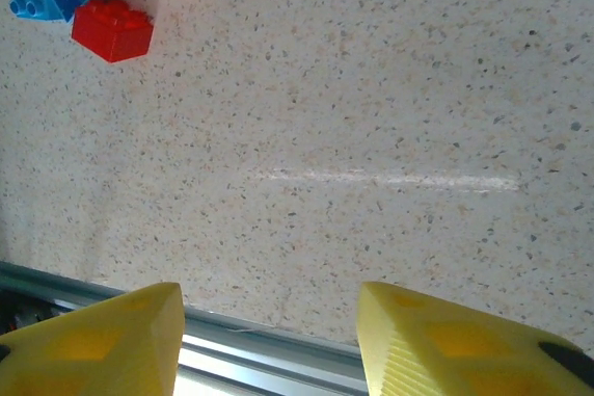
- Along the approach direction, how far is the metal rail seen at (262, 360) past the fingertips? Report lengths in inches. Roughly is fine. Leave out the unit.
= 6
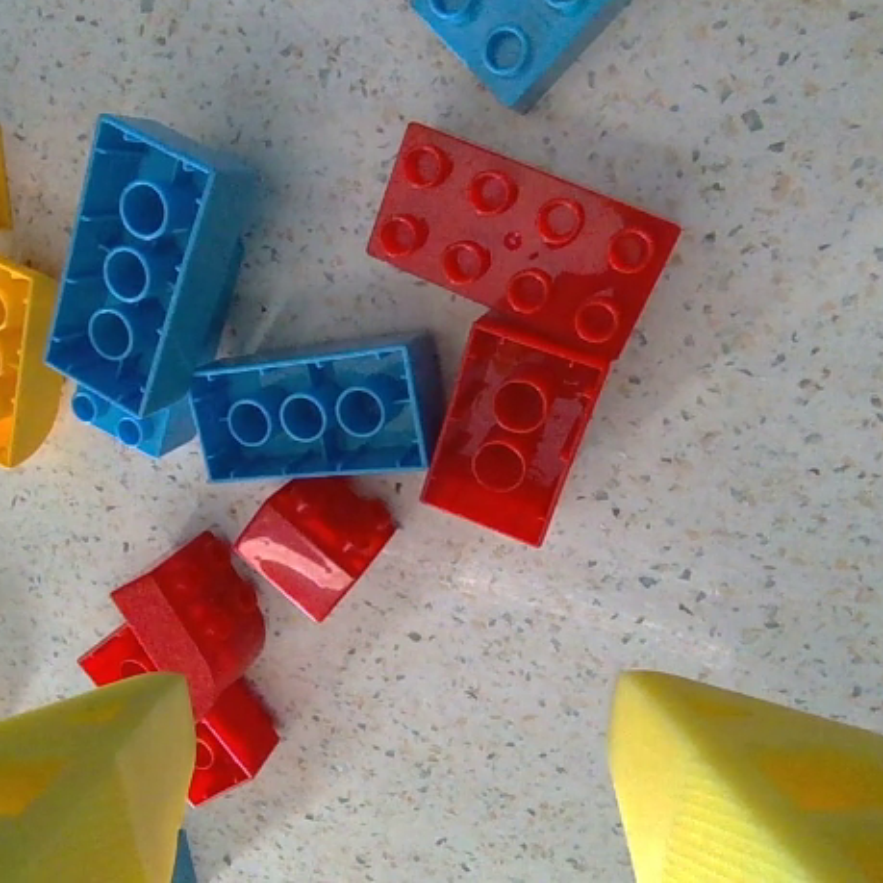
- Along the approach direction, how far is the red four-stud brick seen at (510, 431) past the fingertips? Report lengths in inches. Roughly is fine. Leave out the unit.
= 4
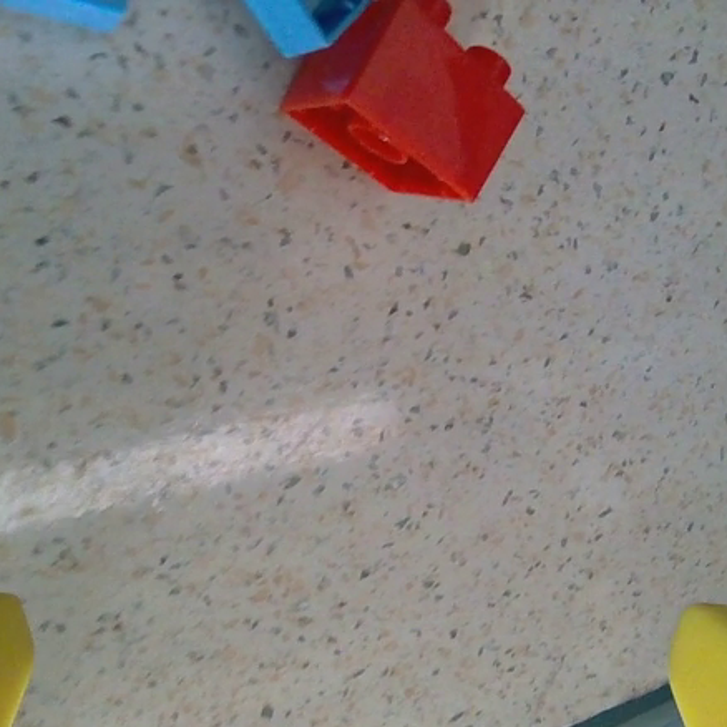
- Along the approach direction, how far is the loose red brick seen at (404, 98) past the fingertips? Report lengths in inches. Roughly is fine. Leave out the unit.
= 2
